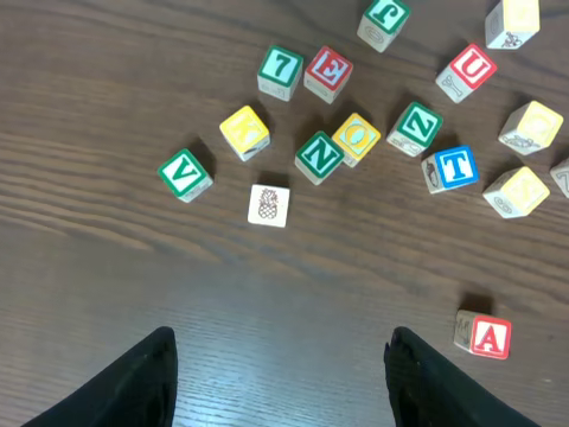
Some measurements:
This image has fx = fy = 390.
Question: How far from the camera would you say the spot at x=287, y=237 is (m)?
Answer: Estimated at 0.334m.

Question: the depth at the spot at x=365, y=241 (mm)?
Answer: Somewhere near 335mm.

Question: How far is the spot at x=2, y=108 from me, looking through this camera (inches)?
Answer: About 13.5in.

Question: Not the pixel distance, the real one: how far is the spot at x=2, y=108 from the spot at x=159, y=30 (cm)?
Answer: Estimated: 15.9cm.

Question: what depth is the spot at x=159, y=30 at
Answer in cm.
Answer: I'd estimate 35.1cm.

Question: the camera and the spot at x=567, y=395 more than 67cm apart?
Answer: no

